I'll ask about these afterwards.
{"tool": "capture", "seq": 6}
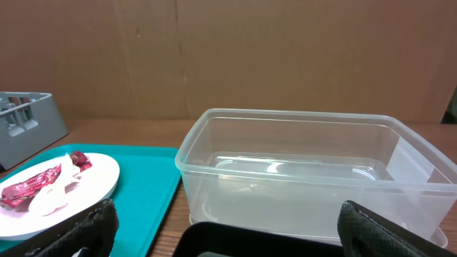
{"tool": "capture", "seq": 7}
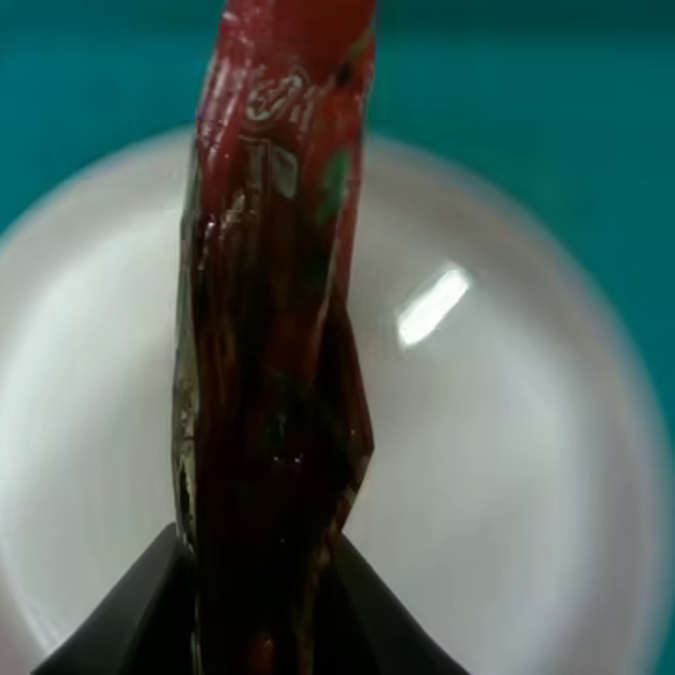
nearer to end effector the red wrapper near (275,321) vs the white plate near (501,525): the red wrapper
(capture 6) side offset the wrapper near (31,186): 30.2 centimetres to the left
